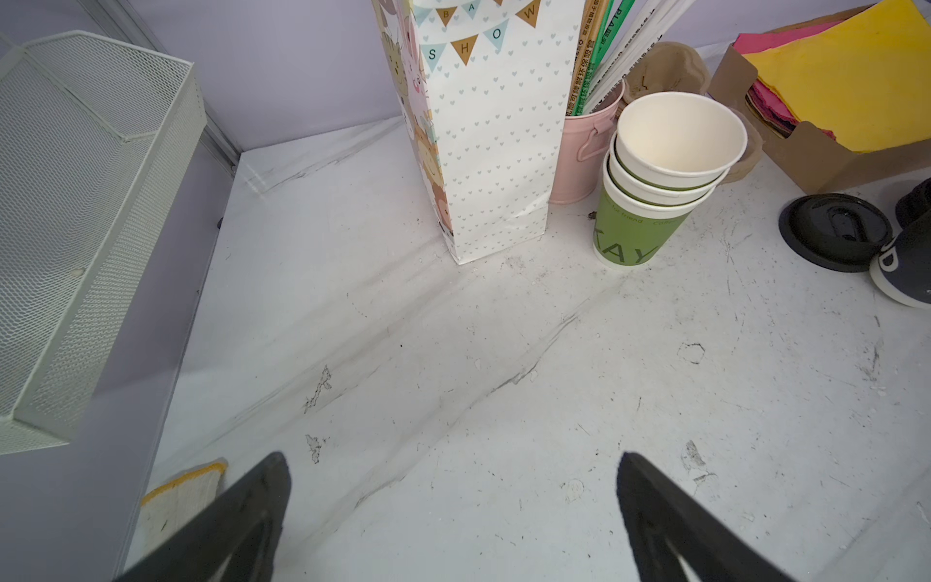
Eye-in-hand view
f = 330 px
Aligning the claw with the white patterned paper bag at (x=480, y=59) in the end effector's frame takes 1.9 cm right and 11.7 cm up.
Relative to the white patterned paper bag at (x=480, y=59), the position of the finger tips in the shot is lower.
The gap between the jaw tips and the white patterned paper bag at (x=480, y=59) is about 23.0 cm.
